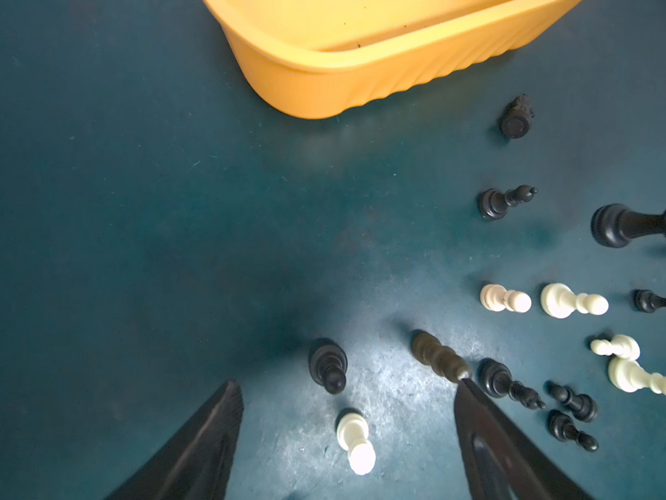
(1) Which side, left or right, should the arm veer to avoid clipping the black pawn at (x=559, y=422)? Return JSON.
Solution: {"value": "left"}
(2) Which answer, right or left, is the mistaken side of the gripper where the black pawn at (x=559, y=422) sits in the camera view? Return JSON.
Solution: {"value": "left"}
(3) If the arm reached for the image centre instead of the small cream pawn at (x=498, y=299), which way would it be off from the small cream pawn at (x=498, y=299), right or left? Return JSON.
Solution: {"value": "left"}
